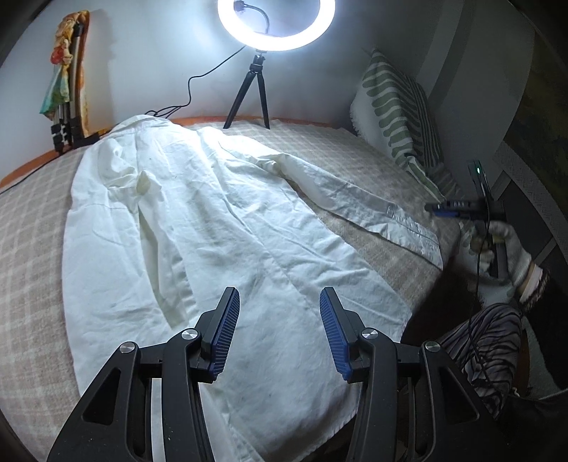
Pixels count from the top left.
I want to know how far the small black tripod seen at (257, 64) is from the camera. No need to be exact.
Answer: roughly 40 centimeters
If I'm looking through this camera, how far away is the white long-sleeved shirt seen at (199, 227)? No need to be exact.
Answer: roughly 23 centimeters
Determine the distance from the small black tripod seen at (257, 64) to the white long-sleeved shirt seen at (199, 227). No need to be exact.
Answer: roughly 44 centimeters
If you stretched a string from the green-and-white patterned pillow seen at (401, 107) straight to point (175, 96), how long would it be? No need to be exact.
Answer: roughly 78 centimeters
Can you see whether the green-and-white patterned pillow seen at (401, 107) or point (175, 96) is farther from the camera?
Answer: the green-and-white patterned pillow seen at (401, 107)
How far does point (314, 372) lie from the point of view of this shot? No need to be exact.
Answer: roughly 16 centimeters
